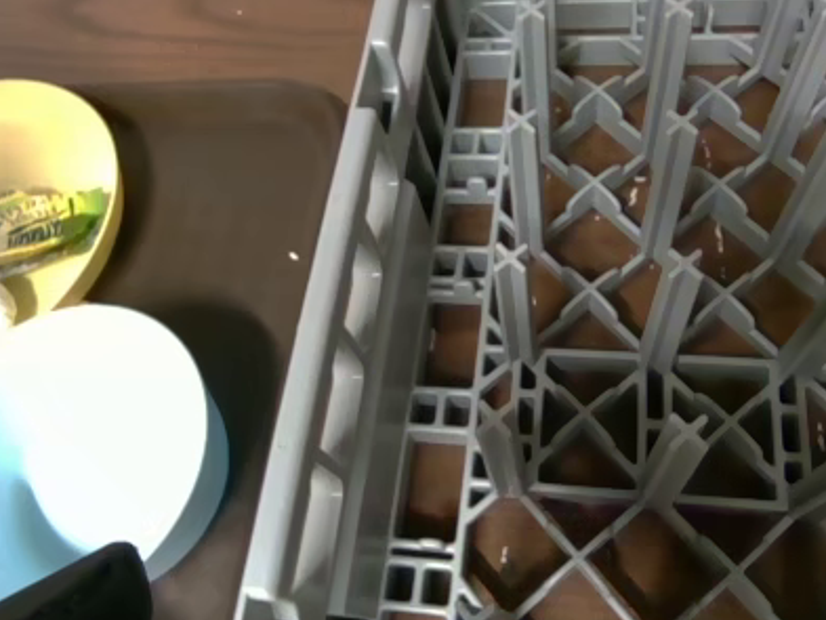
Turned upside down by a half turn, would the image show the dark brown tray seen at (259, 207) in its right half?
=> yes
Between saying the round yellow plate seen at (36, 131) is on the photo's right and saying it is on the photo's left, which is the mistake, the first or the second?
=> the first
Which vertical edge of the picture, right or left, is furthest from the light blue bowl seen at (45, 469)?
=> right
